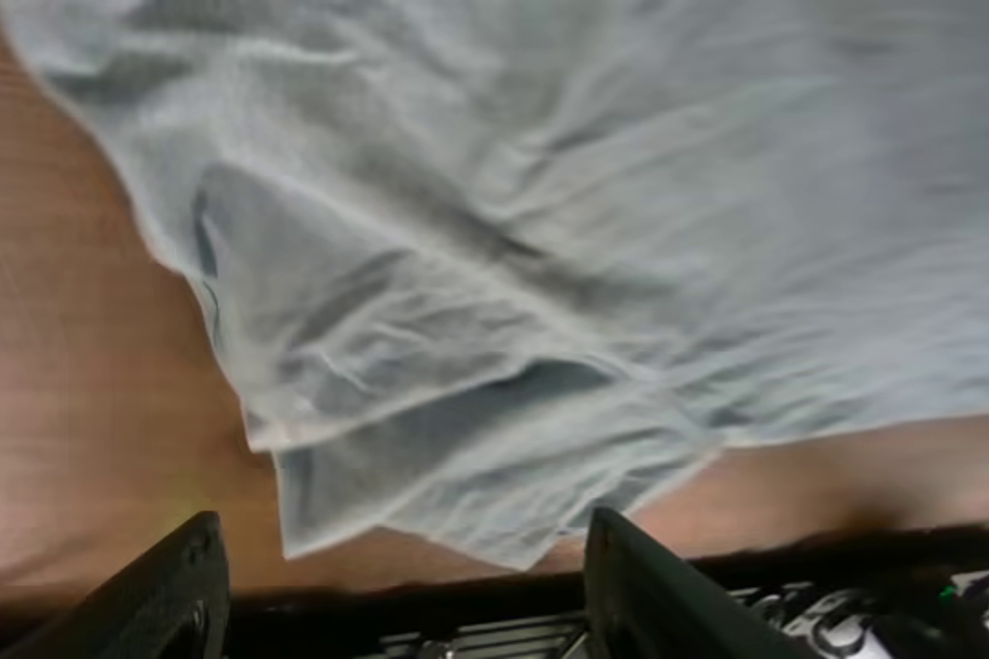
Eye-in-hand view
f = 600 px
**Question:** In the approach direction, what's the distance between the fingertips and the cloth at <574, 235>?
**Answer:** 4.1 inches

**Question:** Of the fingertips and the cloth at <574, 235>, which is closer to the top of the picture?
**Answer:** the cloth at <574, 235>

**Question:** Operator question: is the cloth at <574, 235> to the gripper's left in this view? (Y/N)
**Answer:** N

